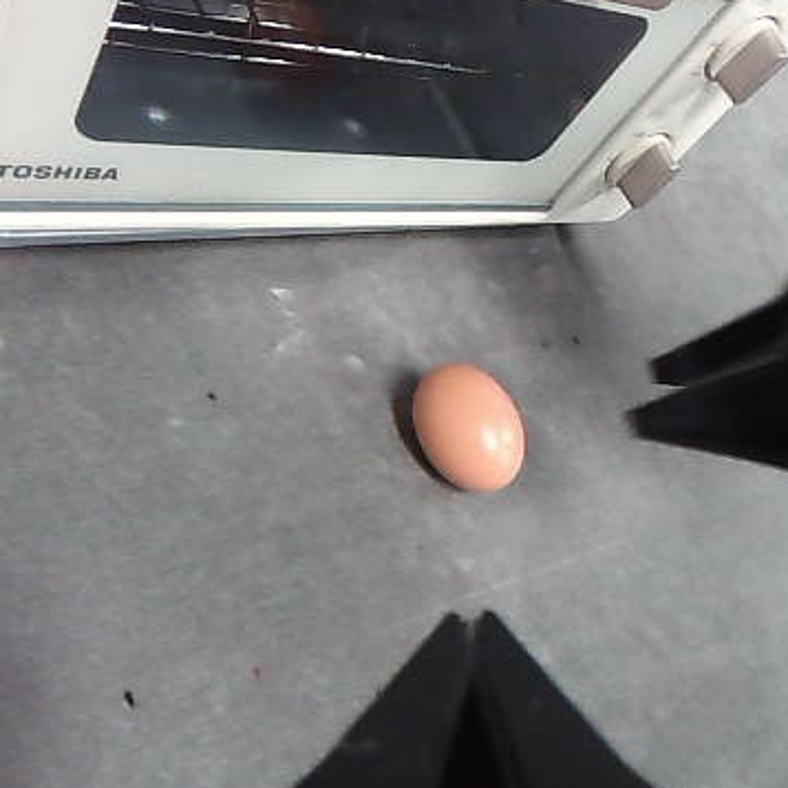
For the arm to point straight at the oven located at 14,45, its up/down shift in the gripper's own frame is 6.5 centimeters up.
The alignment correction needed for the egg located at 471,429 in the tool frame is 0.2 centimeters left and 8.8 centimeters down.
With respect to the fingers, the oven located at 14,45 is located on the left.
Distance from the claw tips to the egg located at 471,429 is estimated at 29.8 centimeters.
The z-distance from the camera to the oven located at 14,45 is 28.5 centimeters.
